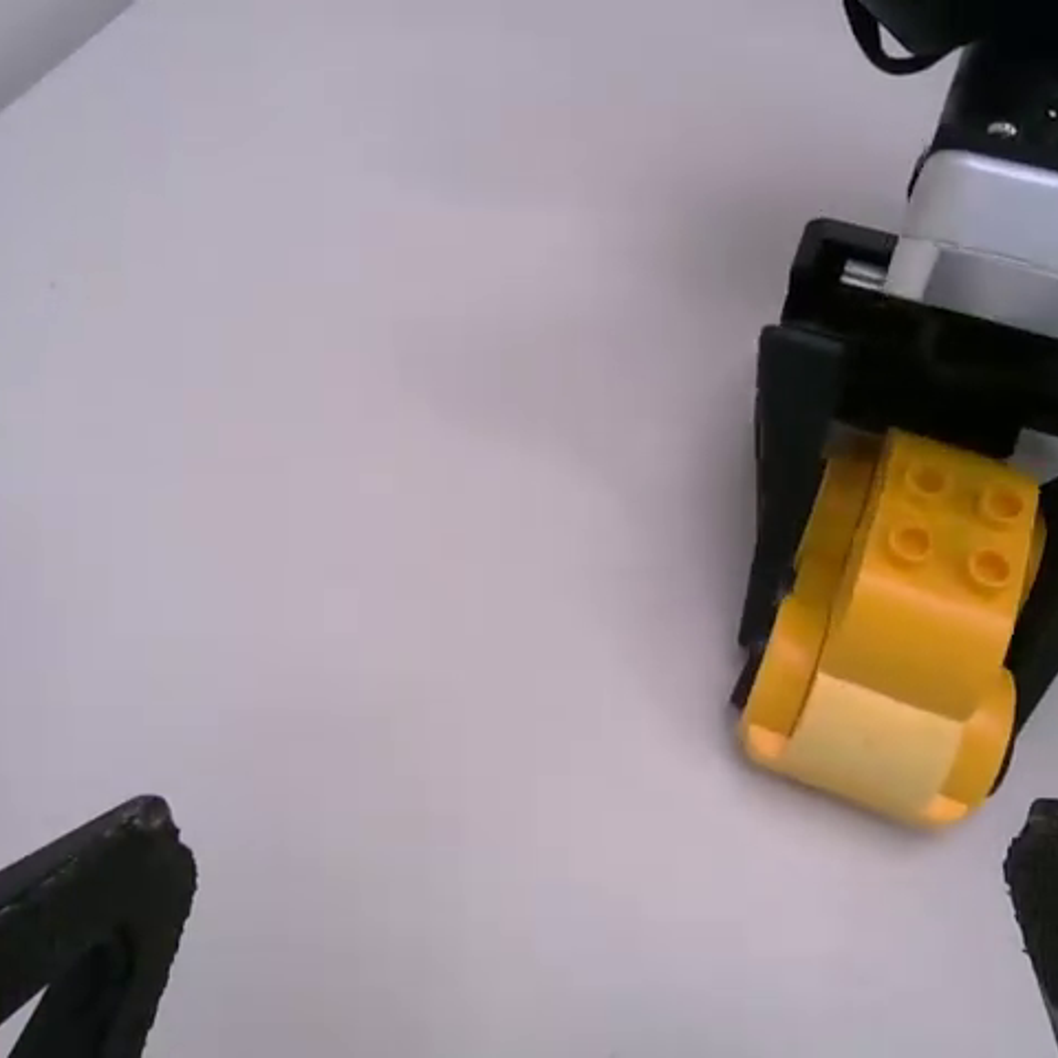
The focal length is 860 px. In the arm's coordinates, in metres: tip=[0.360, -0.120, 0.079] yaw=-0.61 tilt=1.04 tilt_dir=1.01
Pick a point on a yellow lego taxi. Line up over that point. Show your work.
Yellow lego taxi: pixel (920, 580)
Going straight down, the gripper lands at: (636, 972)
Gap right in the picture ~ 0.063 m
Gap up in the picture ~ 0.067 m
Picture right, in the arm's axes = (cos(yaw), sin(yaw)) = (cos(-0.61), sin(-0.61)) = (0.820, -0.573)
Picture up, in the arm's axes = (-sin(yaw), cos(yaw)) = (0.573, 0.820)
Move = gap right * picture right + gap up * picture up = 0.063 * (0.820, -0.573) + 0.067 * (0.573, 0.820) = (0.090, 0.019) m
New position = tip + move = (0.360, -0.120) + (0.090, 0.019) = (0.450, -0.101) m
Length of the move = sqrt(0.090**2 + 0.019**2) = 0.092 m
Lined up to begin with (within 0.02 m)? 0.092 >= 0.02, so no
